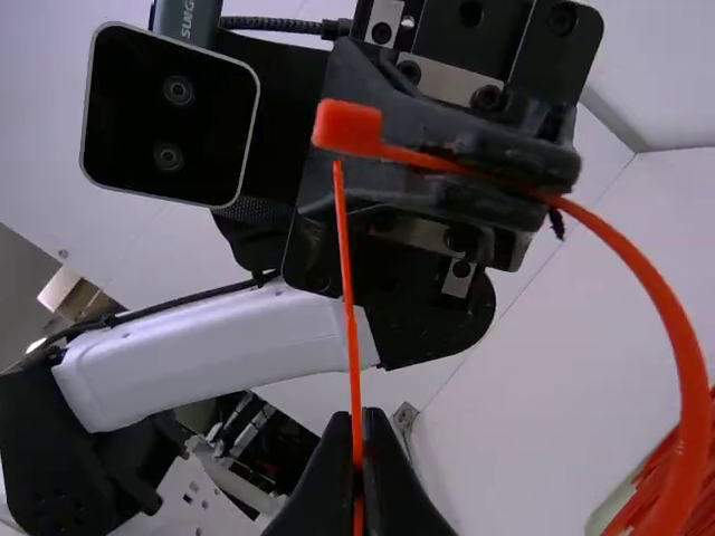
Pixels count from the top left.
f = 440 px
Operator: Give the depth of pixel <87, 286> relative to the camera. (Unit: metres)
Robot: 2.714 m
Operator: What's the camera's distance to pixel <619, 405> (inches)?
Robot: 19.0 in
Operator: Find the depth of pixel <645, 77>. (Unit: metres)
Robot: 0.641 m
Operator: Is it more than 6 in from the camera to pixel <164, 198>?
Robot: nope
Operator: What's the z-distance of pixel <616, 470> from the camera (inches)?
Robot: 17.2 in
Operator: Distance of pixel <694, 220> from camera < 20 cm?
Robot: nope
